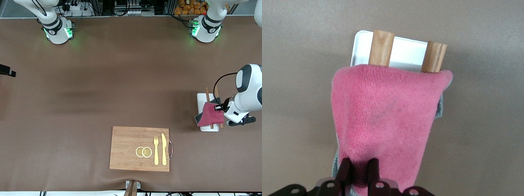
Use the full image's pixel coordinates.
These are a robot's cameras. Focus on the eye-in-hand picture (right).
Question: Let me know the length of the rods located at (382, 46). [cm] Digits only.
Answer: 2.3

Question: How wide is the rods located at (382, 46) where the fingers would close on it in cm? Digits only.
Answer: 1.4

Question: How far away does the rods located at (382, 46) sit from the point where this was shot in cm? Digits only.
Answer: 13.3

Question: How far is the cloth located at (386, 115) from me, looking through this camera in cm? Digits only.
Answer: 14.6

